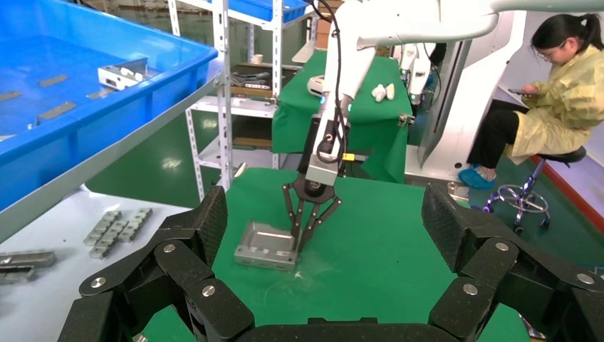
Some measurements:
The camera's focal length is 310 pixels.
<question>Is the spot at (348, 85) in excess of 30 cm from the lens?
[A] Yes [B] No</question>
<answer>A</answer>
